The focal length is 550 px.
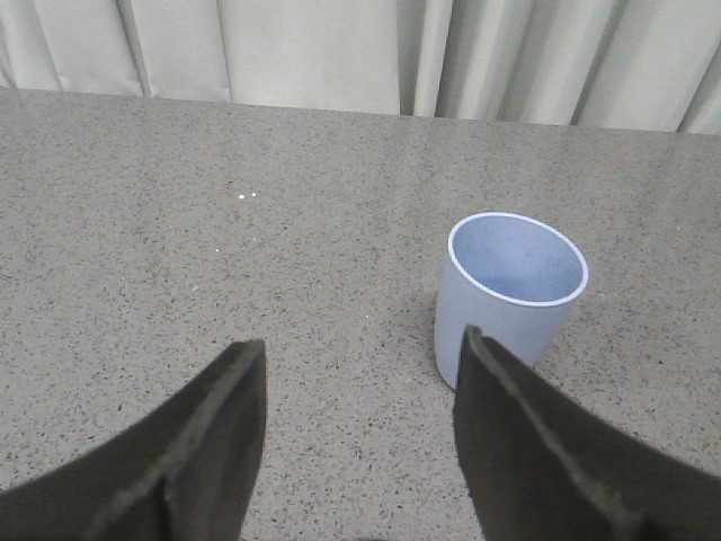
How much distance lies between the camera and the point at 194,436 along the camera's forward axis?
0.258 ft

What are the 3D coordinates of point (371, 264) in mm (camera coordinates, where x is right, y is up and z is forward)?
(8, -15, 449)

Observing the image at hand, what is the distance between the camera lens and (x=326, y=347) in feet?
1.248

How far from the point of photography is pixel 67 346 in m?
0.360

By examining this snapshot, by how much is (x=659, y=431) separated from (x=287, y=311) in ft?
0.847

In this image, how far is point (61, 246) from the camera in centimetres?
42.9

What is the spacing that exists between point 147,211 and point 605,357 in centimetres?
38.0

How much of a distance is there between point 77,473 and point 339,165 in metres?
0.499

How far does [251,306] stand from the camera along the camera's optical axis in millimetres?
402

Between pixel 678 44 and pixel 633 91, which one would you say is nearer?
pixel 678 44

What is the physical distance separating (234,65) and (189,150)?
127mm

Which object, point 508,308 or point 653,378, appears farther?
point 653,378

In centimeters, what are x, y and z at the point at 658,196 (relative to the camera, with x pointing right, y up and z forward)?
(30.4, 5.0, 56.9)

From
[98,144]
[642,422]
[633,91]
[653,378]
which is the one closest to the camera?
[642,422]

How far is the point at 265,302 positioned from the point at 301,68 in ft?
1.032

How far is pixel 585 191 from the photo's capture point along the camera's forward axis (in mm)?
565

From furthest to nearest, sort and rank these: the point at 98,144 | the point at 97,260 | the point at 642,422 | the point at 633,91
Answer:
the point at 633,91
the point at 98,144
the point at 97,260
the point at 642,422

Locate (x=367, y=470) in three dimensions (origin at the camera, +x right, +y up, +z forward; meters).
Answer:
(0.004, -0.128, 0.316)

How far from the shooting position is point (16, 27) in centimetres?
56.8

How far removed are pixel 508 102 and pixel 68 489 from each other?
69.4cm

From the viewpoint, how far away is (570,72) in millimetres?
640

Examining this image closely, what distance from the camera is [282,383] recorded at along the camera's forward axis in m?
0.355

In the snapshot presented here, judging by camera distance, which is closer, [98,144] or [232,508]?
[232,508]
